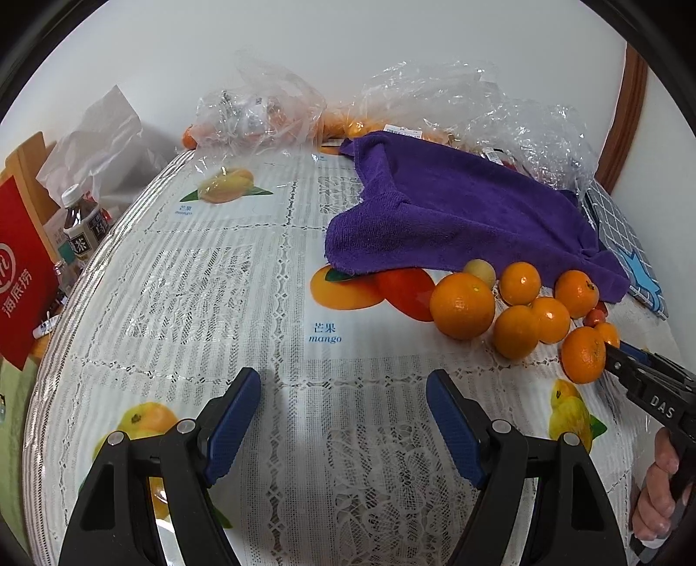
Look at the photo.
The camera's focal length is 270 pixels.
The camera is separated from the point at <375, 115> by 0.336 metres.
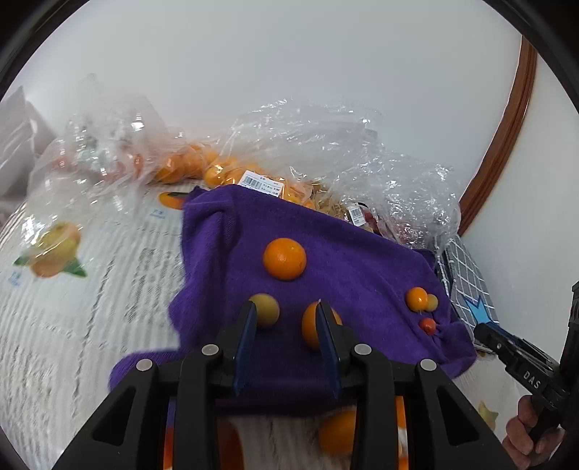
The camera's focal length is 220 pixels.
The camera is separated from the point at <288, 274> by 0.199 metres.
